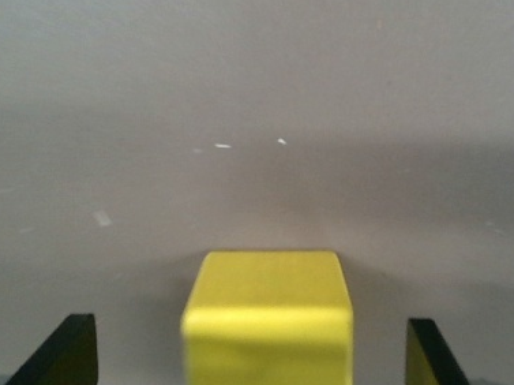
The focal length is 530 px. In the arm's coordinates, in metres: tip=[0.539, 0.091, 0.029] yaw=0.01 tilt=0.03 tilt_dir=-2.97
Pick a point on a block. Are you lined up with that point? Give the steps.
Block: at (267, 355)
Going straight down, the gripper lands at: (256, 330)
Offset right in the picture ≈ 0.005 m
Offset up in the picture ≈ 0.003 m
Picture right, in the arm's axes = (cos(yaw), sin(yaw)) = (cos(0.01), sin(0.01)) = (1.000, 0.010)
Picture up, in the arm's axes = (-sin(yaw), cos(yaw)) = (-0.010, 1.000)
Move = offset right × picture right + offset up × picture up = 0.005 × (1.000, 0.010) + 0.003 × (-0.010, 1.000) = (0.005, 0.003) m
Goal = tip + move = (0.539, 0.091) + (0.005, 0.003) = (0.544, 0.094) m
Length of the move = √(0.005² + 0.003²) = 0.006 m
Lined up (within 0.02 m)? 0.006 < 0.02, so yes
